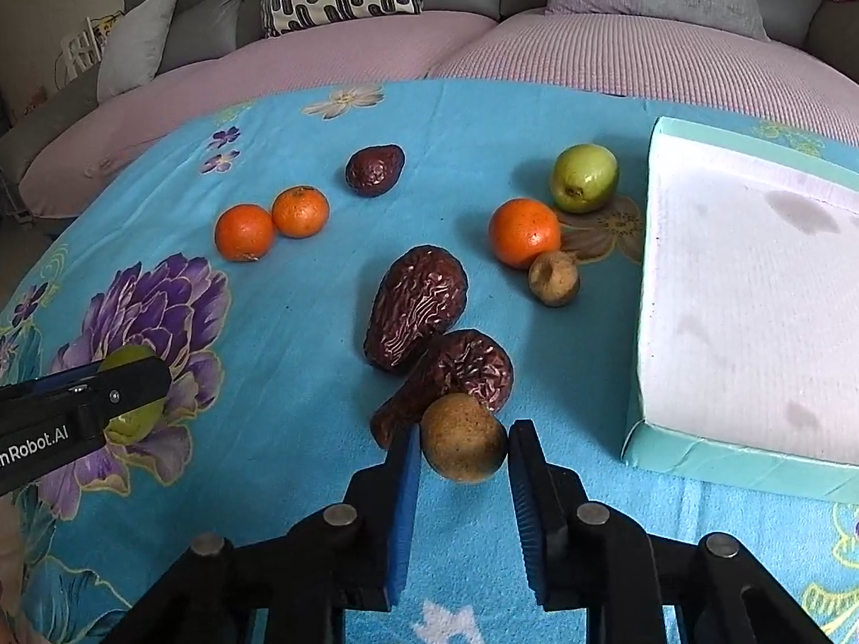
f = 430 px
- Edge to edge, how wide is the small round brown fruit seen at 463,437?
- That'd be about 0.026 m.
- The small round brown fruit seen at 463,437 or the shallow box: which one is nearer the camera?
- The small round brown fruit is closer.
